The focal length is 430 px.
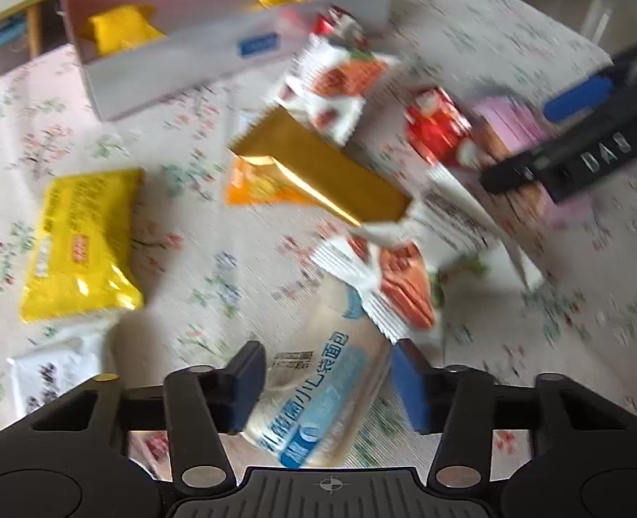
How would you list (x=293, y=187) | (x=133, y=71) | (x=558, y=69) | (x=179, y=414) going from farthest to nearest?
(x=558, y=69) → (x=133, y=71) → (x=293, y=187) → (x=179, y=414)

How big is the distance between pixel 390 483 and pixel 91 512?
0.148 ft

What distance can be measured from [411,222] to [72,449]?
0.14 m

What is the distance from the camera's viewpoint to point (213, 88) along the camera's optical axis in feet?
0.94

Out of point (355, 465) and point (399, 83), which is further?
point (399, 83)

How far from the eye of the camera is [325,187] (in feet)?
0.71

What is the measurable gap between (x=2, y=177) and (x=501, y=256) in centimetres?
30.6

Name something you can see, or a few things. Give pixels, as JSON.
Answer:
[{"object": "clear bread packet", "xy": [315, 403]}]

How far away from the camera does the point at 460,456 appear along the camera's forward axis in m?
0.07

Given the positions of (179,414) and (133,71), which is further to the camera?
(133,71)

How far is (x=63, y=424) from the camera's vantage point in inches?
2.97

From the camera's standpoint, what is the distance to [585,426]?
0.244 ft

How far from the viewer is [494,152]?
0.783ft

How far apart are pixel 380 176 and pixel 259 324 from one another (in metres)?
0.11

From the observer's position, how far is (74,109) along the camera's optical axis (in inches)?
10.83

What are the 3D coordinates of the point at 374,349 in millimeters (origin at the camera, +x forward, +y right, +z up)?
(154, 20, -33)

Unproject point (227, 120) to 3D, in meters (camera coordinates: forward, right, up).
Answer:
(0.268, -0.060, 0.089)

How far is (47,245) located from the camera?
187 mm
